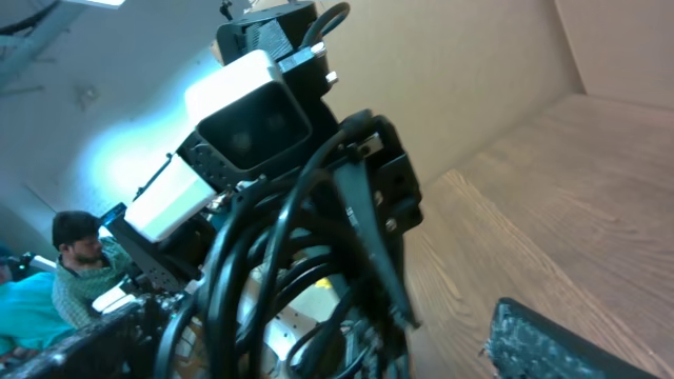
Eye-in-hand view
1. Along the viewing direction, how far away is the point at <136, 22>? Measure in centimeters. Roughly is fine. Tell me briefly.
Seen from the camera, the point at <136, 22> lies at a depth of 344 cm.
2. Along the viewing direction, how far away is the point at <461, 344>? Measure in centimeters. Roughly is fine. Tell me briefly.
Seen from the camera, the point at <461, 344> lies at a depth of 55 cm.
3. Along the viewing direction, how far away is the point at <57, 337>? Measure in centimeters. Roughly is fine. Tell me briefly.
Seen from the camera, the point at <57, 337> lies at a depth of 205 cm.
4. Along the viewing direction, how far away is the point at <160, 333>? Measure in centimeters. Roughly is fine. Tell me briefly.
Seen from the camera, the point at <160, 333> lies at a depth of 9 cm.
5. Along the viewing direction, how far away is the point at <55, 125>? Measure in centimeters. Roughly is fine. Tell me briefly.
Seen from the camera, the point at <55, 125> lies at a depth of 374 cm.
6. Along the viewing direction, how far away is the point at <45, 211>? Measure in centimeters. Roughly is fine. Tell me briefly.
Seen from the camera, the point at <45, 211> lies at a depth of 405 cm.
